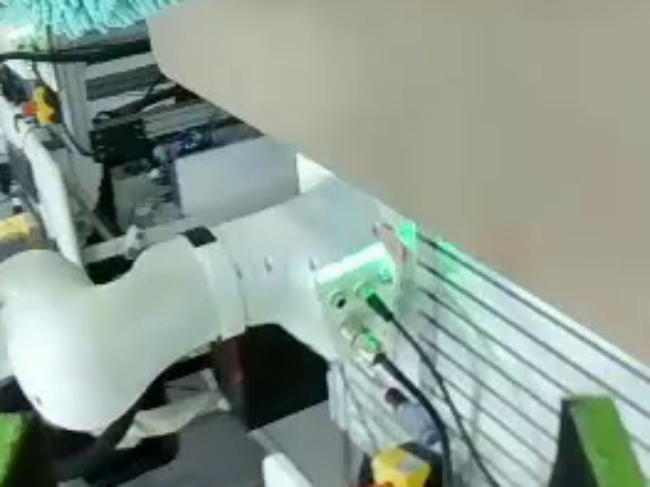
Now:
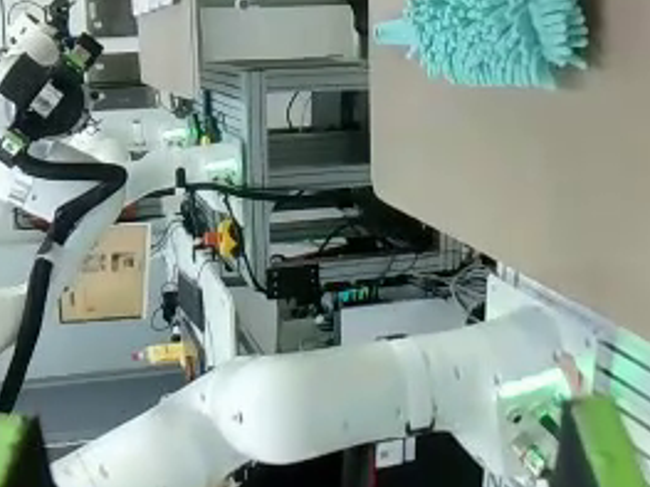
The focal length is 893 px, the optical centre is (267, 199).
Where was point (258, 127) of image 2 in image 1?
out of view
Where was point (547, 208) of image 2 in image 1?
[331, 93]
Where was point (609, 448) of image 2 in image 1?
on the gripper
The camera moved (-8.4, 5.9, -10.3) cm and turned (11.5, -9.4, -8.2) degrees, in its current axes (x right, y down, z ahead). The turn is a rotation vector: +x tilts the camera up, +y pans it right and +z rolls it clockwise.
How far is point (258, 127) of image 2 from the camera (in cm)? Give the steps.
In image 1: out of view, so can't triangulate
Depth by eye ≈ 230.4 cm
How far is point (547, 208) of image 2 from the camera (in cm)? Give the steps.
In image 1: (331, 93)
Lens distortion: too large to triangulate
Depth by eye ≈ 72.7 cm
